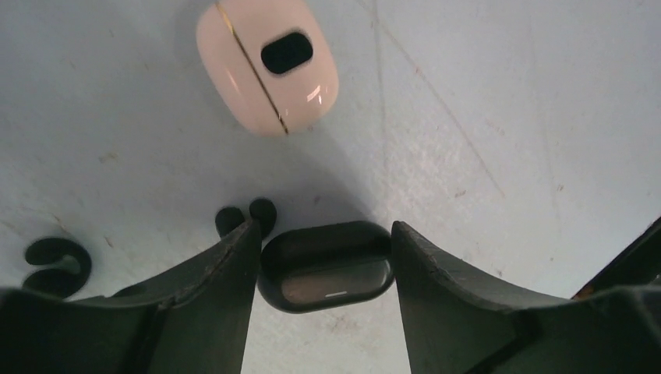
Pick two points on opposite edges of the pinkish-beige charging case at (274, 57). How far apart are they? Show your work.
True size ≈ 4.3 cm
Edges: (216, 87), (322, 34)
Size in pixels = √((322 − 216)² + (87 − 34)²) = 119 px
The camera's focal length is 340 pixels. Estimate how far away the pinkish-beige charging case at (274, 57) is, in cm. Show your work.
Depth = focal length × true size ÷ size in pixels = 340 × 4.3 ÷ 119 = 12.3 cm
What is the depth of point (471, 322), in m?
0.067
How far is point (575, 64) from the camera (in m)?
0.170
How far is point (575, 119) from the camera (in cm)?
17.9
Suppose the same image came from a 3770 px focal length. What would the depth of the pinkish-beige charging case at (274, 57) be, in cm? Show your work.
Depth = focal length × true size ÷ size in pixels = 3770 × 4.3 ÷ 119 = 136.2 cm
